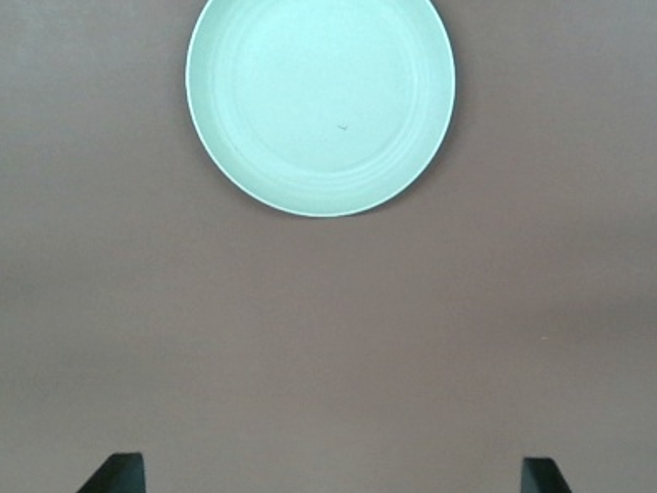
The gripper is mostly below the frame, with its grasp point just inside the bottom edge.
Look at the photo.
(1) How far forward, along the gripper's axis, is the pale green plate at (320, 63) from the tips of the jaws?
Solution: approximately 413 millimeters
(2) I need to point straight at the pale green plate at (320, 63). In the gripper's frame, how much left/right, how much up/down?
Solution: left: 38 millimeters; up: 165 millimeters
